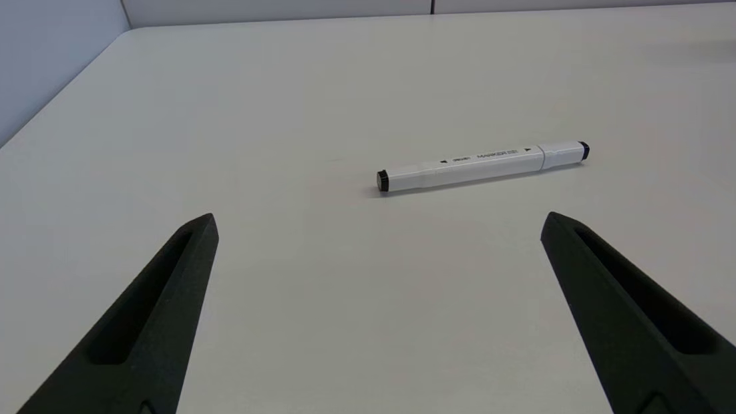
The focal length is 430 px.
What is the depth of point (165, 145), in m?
0.36
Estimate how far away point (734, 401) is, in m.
0.06
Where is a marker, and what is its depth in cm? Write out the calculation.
Pixel: (482, 165)
Endpoints: (376, 182), (588, 150)
Apparent size = sqrt((588 - 376)**2 + (182 - 150)**2) = 214 px
Physical size ~ 15.4 cm
Depth = focal length * physical size / apparent size = 430 * 15.4 / 214 = 30.9 cm
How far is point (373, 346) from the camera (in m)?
0.21
